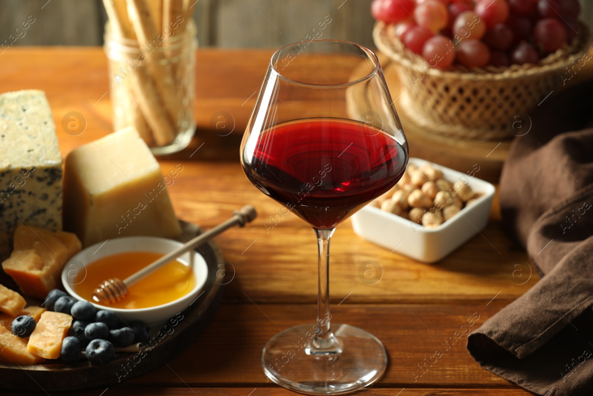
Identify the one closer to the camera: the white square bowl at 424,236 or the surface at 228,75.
the white square bowl at 424,236

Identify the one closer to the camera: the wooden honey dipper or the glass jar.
the wooden honey dipper

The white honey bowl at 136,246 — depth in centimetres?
69.3 cm

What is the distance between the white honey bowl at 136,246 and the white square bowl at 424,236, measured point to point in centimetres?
20.9 cm

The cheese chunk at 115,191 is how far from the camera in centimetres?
69.4 cm

